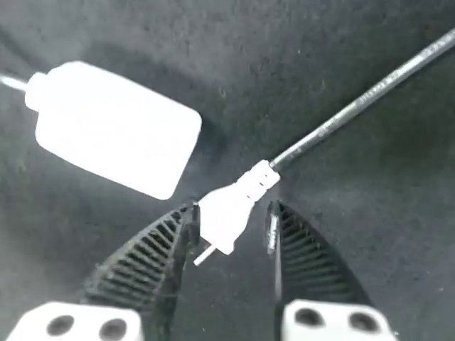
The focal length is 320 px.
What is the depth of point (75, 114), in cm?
10.3
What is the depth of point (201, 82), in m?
0.115
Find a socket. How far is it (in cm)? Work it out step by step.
Location: (116, 127)
Edges: (73, 164), (114, 74)
Size in the image = √((114 - 73)² + (164 - 74)²) = 99 px
Real size ≈ 3.4 cm
Distance from the camera = focal length · real size / size in the image = 320 · 3.4 / 99 = 11.0 cm
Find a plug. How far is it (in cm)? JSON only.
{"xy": [225, 210], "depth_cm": 12.6}
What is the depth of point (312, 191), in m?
0.132
